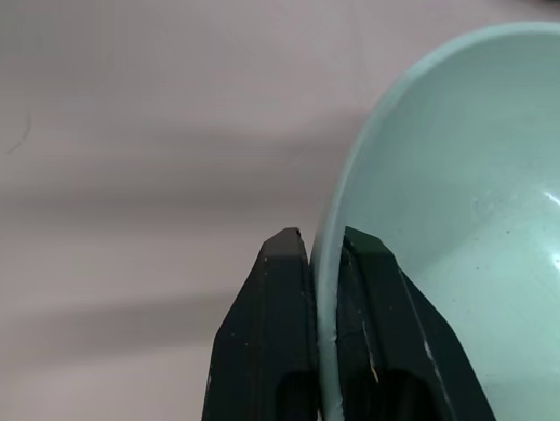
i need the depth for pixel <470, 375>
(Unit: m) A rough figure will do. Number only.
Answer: 0.06
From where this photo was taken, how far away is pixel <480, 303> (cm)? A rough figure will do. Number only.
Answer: 12
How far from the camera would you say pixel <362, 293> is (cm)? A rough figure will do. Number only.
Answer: 7
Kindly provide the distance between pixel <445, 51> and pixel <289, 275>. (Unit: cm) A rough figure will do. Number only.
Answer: 6
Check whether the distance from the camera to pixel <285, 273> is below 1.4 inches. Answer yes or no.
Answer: no
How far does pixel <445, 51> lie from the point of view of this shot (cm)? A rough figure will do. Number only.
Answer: 9
